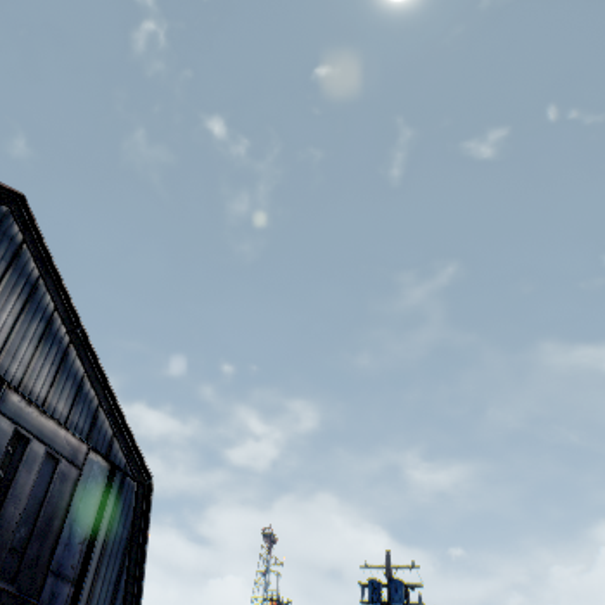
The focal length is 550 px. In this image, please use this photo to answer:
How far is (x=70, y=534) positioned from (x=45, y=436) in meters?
3.63

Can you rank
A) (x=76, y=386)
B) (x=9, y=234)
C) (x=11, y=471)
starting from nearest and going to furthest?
(x=11, y=471)
(x=9, y=234)
(x=76, y=386)

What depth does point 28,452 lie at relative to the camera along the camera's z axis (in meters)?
17.8

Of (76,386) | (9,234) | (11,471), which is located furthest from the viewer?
(76,386)

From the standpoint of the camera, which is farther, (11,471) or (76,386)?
(76,386)

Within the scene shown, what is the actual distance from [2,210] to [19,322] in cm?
423

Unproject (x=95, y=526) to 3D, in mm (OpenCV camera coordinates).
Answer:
(-7801, 8340, 20030)

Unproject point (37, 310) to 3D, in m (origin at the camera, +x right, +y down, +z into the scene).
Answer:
(-10.02, 0.30, 19.55)

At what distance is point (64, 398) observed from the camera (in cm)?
2002

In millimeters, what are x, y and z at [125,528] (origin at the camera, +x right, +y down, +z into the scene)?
(-7242, 9057, 21769)

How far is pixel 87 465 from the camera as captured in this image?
67.0 feet

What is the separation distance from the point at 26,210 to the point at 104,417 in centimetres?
884

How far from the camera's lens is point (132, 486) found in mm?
22648

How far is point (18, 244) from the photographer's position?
19291 millimetres

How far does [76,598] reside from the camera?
18.5 metres

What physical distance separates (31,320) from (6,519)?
22.2ft

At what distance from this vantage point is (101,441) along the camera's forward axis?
21.4 metres

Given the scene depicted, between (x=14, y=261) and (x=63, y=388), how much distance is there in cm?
507

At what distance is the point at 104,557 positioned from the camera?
2038 centimetres

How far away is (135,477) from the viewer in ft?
74.8

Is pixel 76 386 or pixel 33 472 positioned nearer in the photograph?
pixel 33 472

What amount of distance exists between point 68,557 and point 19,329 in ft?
26.8

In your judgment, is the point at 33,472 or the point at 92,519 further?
the point at 92,519
